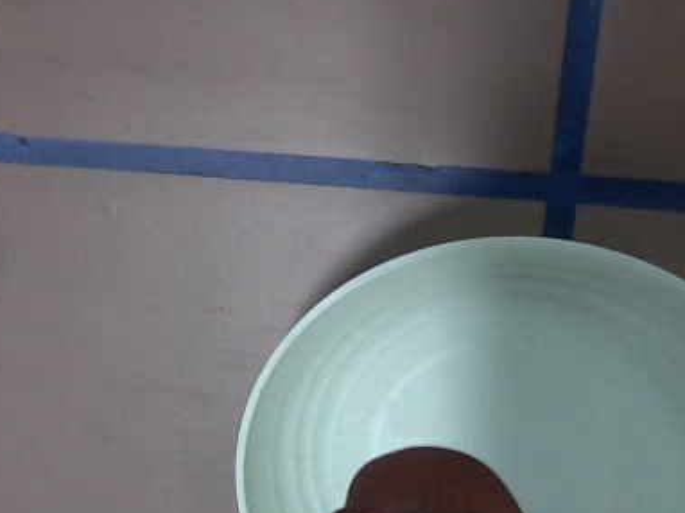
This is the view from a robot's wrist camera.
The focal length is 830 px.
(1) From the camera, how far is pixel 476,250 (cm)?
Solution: 25.8 centimetres.
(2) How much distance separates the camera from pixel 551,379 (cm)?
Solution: 28.7 centimetres.
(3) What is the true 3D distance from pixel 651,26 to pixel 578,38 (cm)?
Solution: 2.2 centimetres.
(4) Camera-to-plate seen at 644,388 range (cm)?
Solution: 28.0 centimetres.
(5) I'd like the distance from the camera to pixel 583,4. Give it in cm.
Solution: 25.0 centimetres.
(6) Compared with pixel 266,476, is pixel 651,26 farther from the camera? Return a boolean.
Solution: False
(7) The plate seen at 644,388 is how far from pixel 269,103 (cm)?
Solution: 16.1 centimetres.
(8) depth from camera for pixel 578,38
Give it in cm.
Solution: 25.3 centimetres.
